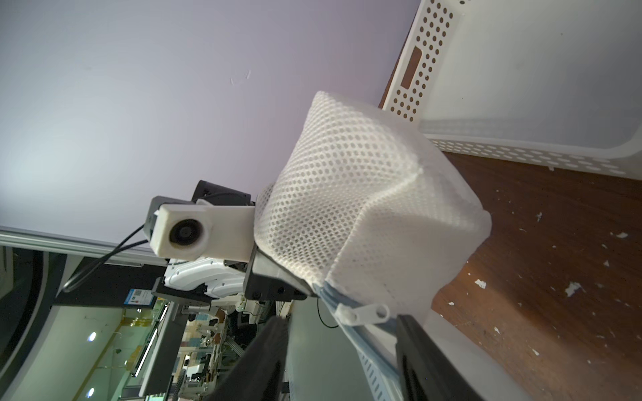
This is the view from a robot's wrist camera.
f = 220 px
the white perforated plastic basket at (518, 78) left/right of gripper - Right.
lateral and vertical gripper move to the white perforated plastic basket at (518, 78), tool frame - 0.24 metres to the right, 0.09 metres up.
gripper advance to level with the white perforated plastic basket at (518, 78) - 0.26 metres.
